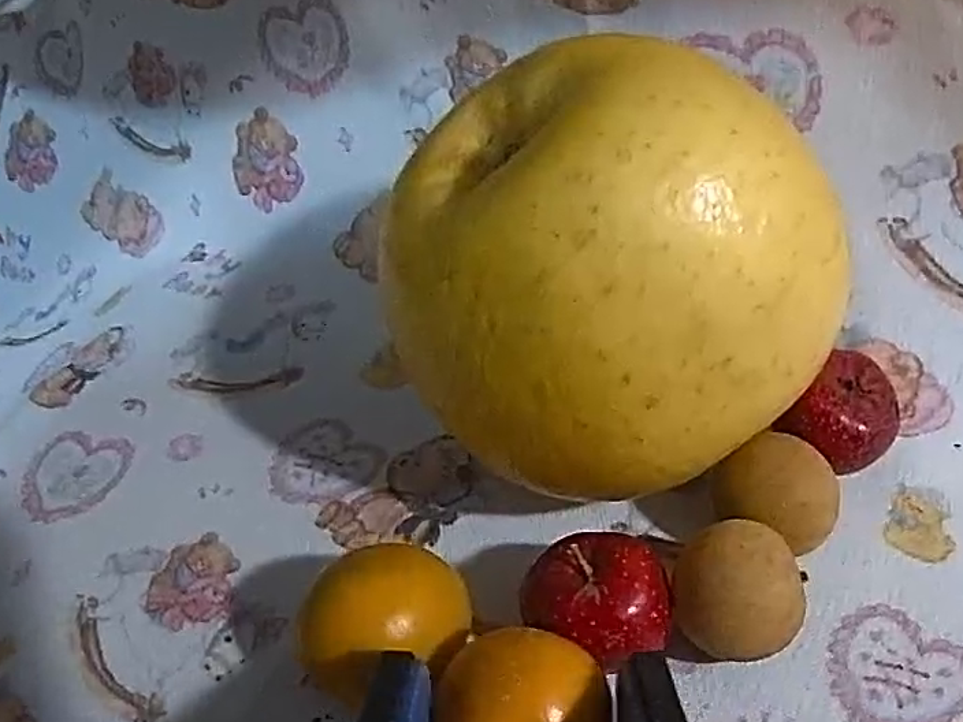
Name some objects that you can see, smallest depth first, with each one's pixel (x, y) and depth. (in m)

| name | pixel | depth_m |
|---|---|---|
| yellow pomelo | [613, 264] | 0.113 |
| brown longan | [737, 587] | 0.131 |
| dark red fruit | [608, 594] | 0.134 |
| brown longan | [781, 483] | 0.145 |
| dark red fruit | [850, 413] | 0.153 |

